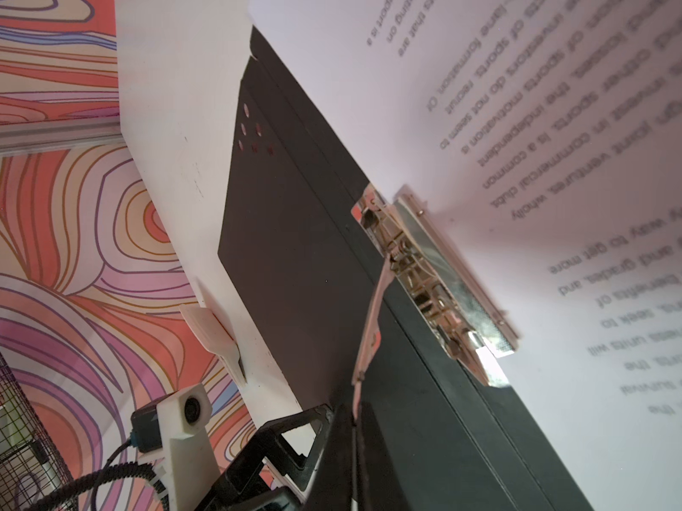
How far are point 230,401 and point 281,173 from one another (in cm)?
63.6

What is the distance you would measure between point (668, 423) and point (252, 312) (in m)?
0.338

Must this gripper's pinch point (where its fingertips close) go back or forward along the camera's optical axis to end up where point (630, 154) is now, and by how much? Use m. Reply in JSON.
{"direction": "back", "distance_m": 0.026}

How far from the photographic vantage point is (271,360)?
14.24 inches

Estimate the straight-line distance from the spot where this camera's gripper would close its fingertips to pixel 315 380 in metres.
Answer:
0.191

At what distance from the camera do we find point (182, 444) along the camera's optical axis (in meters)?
0.233

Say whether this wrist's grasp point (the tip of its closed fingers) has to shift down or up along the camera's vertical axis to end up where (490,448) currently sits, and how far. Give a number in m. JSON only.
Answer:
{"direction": "down", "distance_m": 0.037}

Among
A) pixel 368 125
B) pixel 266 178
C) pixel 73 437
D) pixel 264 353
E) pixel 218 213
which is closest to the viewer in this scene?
pixel 368 125

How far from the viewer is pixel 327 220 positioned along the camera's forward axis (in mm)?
168

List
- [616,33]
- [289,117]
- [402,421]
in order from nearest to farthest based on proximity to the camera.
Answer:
1. [616,33]
2. [289,117]
3. [402,421]

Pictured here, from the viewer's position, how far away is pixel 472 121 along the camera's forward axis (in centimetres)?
9.2

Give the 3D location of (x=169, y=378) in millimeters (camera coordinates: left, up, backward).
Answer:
(355, -240, -609)

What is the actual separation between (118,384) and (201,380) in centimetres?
14.4

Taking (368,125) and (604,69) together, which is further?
(368,125)

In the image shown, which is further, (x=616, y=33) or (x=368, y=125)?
(x=368, y=125)

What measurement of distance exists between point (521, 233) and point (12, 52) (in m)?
0.613

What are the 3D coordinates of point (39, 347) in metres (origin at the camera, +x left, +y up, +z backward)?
(0.517, -0.148, -0.511)

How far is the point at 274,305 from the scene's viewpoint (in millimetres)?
284

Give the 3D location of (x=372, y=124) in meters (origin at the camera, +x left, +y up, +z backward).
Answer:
(-0.014, 0.053, -0.122)

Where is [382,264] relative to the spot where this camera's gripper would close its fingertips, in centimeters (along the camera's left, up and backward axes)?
(-1.9, 4.6, -5.2)

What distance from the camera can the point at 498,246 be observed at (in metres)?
0.098

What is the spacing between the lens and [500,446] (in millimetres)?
130

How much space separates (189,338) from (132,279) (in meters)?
0.159

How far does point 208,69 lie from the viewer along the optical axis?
21.6cm

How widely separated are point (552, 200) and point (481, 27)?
0.170 ft

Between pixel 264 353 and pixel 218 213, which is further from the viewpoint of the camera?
pixel 264 353

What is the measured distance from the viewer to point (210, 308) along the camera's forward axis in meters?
0.525
